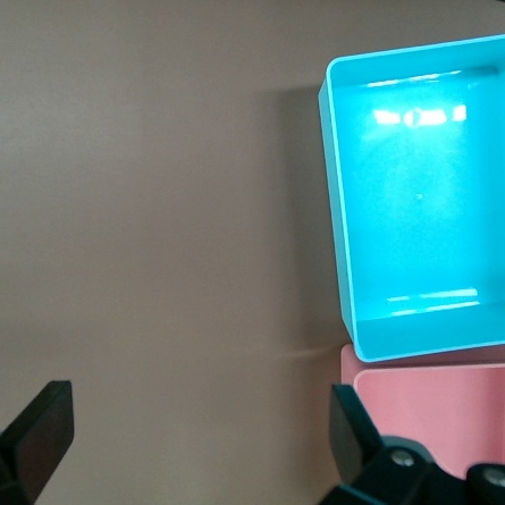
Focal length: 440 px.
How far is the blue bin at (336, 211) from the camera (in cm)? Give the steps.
Real size: about 31.7 cm
Edge pixels: (440, 44), (473, 348)
Size in pixels = sqrt((473 - 440)^2 + (348 - 44)^2) = 306 px
Distance from the camera = focal length * real size / size in pixels = 440 * 31.7 / 306 = 45.6 cm
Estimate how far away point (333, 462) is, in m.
0.58
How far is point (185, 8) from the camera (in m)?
0.52
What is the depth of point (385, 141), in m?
0.54
